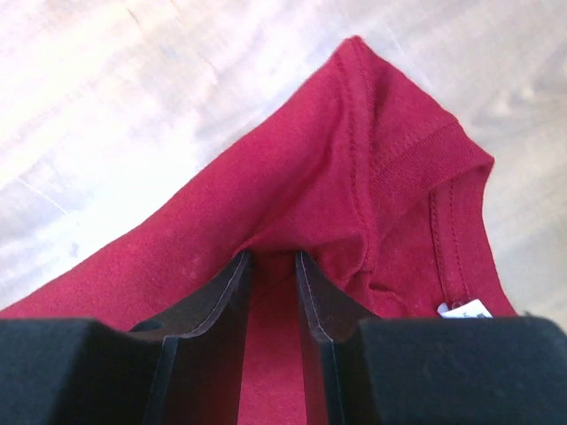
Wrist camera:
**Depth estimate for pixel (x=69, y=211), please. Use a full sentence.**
Seen from the camera, pixel (x=69, y=211) lies at a depth of 153 mm.

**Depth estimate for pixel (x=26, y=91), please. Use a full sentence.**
Seen from the camera, pixel (x=26, y=91) lies at a depth of 146 mm.

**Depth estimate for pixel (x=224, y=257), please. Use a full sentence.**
Seen from the camera, pixel (x=224, y=257) lies at a depth of 144 mm.

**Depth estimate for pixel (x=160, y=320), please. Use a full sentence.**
Seen from the camera, pixel (x=160, y=320) lies at a depth of 78 mm.

